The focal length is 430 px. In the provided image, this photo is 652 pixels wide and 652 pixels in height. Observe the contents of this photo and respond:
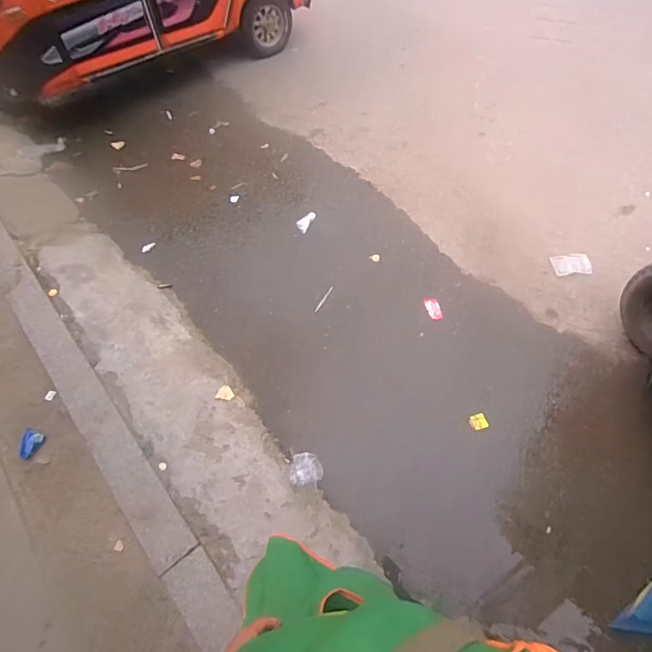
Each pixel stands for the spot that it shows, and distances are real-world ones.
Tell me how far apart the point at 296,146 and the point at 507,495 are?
219.2cm

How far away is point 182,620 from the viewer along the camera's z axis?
1179mm

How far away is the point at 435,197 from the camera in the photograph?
93.37 inches

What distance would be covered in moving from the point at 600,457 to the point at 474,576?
665 millimetres

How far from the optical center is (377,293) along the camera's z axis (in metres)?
2.009

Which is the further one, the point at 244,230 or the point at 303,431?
the point at 244,230

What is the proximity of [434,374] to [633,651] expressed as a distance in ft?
3.317

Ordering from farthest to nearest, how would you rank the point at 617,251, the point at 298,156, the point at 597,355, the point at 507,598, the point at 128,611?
the point at 298,156
the point at 617,251
the point at 597,355
the point at 507,598
the point at 128,611

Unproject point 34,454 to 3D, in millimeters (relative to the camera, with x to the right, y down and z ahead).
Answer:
(-980, 430, 1428)

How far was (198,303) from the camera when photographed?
200.0 cm

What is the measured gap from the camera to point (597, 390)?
5.587 feet

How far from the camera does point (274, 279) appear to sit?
209.0 cm

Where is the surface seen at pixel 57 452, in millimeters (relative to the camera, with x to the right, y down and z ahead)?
(-902, 423, 1427)

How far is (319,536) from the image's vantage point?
139.7cm

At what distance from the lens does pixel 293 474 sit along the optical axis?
151.1 cm

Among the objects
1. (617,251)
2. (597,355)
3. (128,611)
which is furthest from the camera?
(617,251)

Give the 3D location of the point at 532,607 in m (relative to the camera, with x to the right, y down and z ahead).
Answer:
(0.667, 0.908, 1.373)

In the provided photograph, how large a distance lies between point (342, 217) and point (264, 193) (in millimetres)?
480

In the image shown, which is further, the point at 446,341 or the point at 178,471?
the point at 446,341

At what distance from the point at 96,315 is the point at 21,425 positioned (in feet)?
1.656

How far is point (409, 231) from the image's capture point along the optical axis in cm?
221.3

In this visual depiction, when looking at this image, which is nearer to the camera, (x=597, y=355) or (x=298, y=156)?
(x=597, y=355)

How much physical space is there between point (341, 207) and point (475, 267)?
2.620 ft
